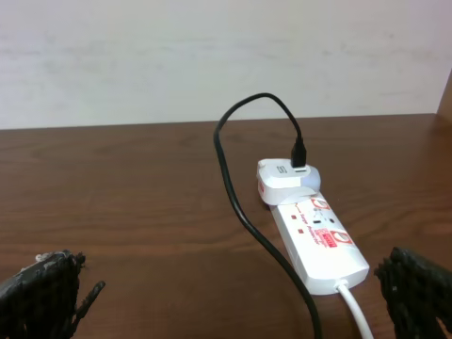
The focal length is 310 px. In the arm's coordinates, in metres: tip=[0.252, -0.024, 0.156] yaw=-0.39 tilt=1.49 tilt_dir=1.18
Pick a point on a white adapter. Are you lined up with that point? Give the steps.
White adapter: pixel (289, 179)
Where the gripper would land if it went straight down: below the picture
Error right in the picture ≈ 0.069 m
Error up in the picture ≈ 0.231 m
Picture right, in the arm's axes = (cos(yaw), sin(yaw)) = (cos(-0.39), sin(-0.39)) = (0.925, -0.380)
Picture up, in the arm's axes = (-sin(yaw), cos(yaw)) = (0.380, 0.925)
Move = error right · picture right + error up · picture up = 0.069 · (0.925, -0.380) + 0.231 · (0.380, 0.925) = (0.152, 0.187) m
Goal = tip + move = (0.252, -0.024) + (0.152, 0.187) = (0.404, 0.163) m
Length of the move = √(0.152² + 0.187²) = 0.241 m
Lined up (within 0.02 m)? 0.241 ≥ 0.02, so no
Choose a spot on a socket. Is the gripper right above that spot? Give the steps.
Socket: pixel (317, 236)
Where the gripper would land if it went straight down: below the picture
Error right in the picture ≈ 0.092 m
Error up in the picture ≈ 0.172 m
Picture right, in the arm's axes = (cos(yaw), sin(yaw)) = (cos(-0.39), sin(-0.39)) = (0.925, -0.380)
Picture up, in the arm's axes = (-sin(yaw), cos(yaw)) = (0.380, 0.925)
Move = error right · picture right + error up · picture up = 0.092 · (0.925, -0.380) + 0.172 · (0.380, 0.925) = (0.150, 0.124) m
Goal = tip + move = (0.252, -0.024) + (0.150, 0.124) = (0.402, 0.100) m
Length of the move = √(0.150² + 0.124²) = 0.195 m
Lined up (within 0.02 m)? 0.195 ≥ 0.02, so no
